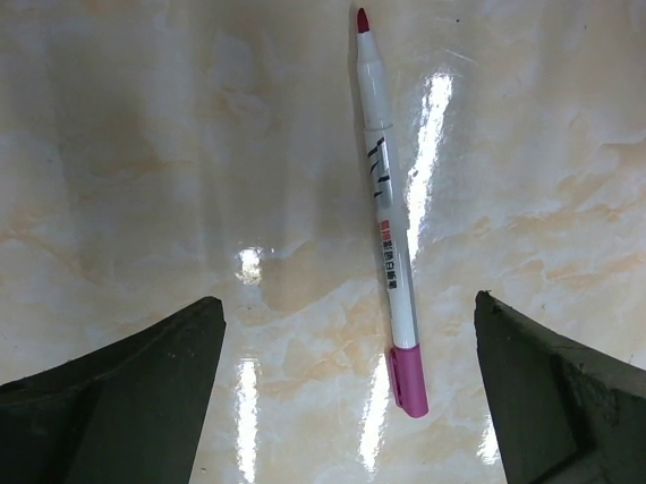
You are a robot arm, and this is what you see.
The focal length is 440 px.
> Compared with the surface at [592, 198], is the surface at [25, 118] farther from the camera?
No.
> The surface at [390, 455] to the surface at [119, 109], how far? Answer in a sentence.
From the surface at [390, 455] to the surface at [119, 109] it is 20cm.
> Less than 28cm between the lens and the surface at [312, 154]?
Yes.
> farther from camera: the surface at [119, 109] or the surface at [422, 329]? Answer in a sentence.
Between the surface at [119, 109] and the surface at [422, 329], the object deeper in the scene is the surface at [422, 329].
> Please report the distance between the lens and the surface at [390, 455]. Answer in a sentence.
Along the camera's viewing axis, the surface at [390, 455] is 23cm out.
